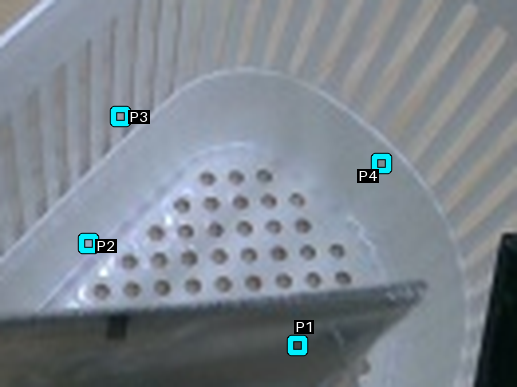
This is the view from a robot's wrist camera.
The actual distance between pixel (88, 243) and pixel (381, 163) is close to 8cm.
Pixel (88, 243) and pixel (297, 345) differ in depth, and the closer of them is pixel (297, 345).
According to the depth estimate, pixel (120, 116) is 21cm from the camera.
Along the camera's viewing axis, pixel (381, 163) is 24cm out.
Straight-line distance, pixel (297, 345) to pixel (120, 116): 13cm.
